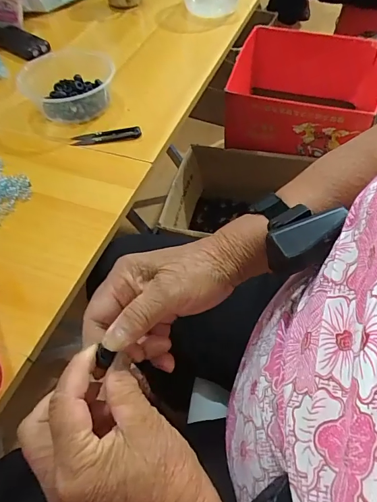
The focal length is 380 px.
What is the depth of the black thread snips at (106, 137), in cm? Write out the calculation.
Edges: (71, 142), (142, 132)
True span ~ 10.7 cm
Apparent span = sqrt((142 - 71)**2 + (142 - 132)**2) = 72 px
Distance = focal length * true span / apparent span = 380 * 10.7 / 72 = 56.5 cm
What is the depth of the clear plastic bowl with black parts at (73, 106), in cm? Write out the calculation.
Edges: (16, 79), (112, 79)
True span ~ 14.9 cm
Apparent span = 112 - 16 = 96 px
Distance = focal length * true span / apparent span = 380 * 14.9 / 96 = 59.0 cm
